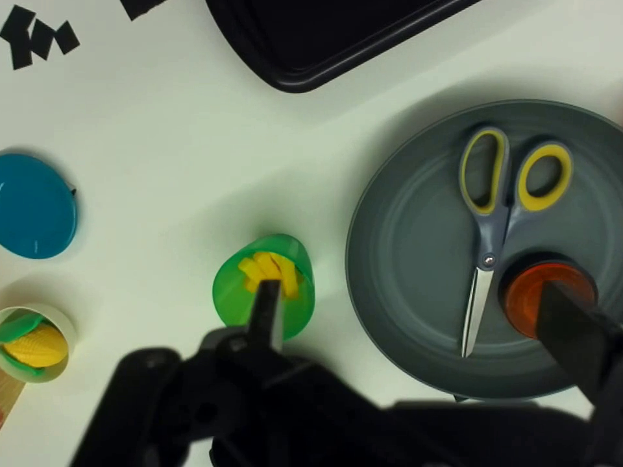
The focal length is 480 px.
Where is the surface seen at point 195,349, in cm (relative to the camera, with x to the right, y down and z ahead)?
(-11.3, 11.3, 46.7)

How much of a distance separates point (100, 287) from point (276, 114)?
0.238 metres

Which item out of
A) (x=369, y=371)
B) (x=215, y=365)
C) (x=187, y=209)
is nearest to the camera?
(x=215, y=365)

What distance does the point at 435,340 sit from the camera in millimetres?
422

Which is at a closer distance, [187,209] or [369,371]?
[187,209]

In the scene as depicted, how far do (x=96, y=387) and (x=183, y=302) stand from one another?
0.476ft

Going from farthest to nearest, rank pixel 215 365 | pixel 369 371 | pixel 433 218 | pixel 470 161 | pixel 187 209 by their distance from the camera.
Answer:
pixel 369 371, pixel 187 209, pixel 433 218, pixel 470 161, pixel 215 365

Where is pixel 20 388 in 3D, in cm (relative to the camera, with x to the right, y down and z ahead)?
(-29.0, 15.5, 47.9)

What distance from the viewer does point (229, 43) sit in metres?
0.351

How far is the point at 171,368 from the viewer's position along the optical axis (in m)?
0.106

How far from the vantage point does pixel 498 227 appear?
37.5 cm

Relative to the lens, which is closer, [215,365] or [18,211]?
[215,365]

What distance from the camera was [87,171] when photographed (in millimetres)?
423

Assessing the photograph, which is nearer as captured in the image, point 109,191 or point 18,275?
point 109,191

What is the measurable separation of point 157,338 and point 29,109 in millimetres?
235

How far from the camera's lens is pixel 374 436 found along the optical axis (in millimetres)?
78

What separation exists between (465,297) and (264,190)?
19.8 cm

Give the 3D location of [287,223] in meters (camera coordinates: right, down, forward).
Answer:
(-0.021, -0.009, 0.416)

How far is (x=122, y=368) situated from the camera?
0.106 metres

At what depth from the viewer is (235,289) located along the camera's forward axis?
0.350m

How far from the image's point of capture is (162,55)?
0.386 metres

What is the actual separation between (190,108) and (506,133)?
252 mm

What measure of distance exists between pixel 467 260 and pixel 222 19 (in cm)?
27.1
